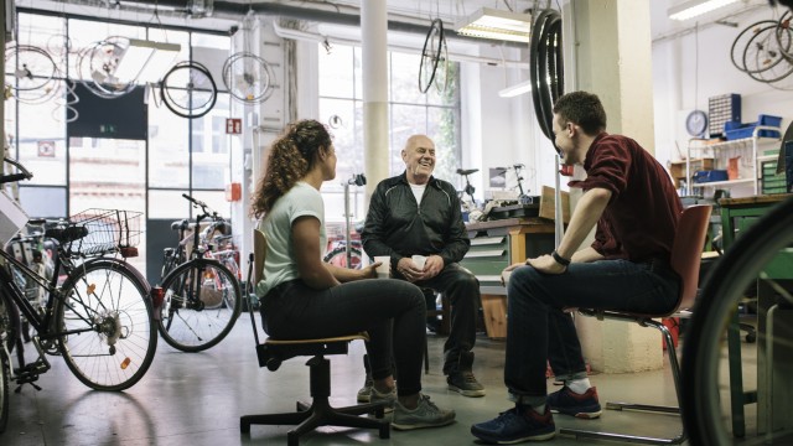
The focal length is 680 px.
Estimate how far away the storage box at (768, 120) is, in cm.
869.5
